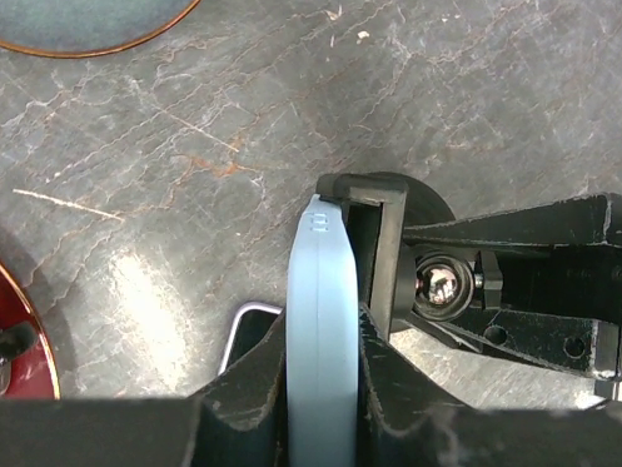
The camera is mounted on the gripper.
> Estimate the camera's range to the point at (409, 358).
approximately 9.5 centimeters
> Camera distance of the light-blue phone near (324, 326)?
approximately 8.8 centimeters
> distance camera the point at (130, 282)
approximately 33.5 centimeters
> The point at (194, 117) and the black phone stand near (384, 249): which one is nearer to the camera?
the black phone stand near (384, 249)
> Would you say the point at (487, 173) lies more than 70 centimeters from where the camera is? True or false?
false
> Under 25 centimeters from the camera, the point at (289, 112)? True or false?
false
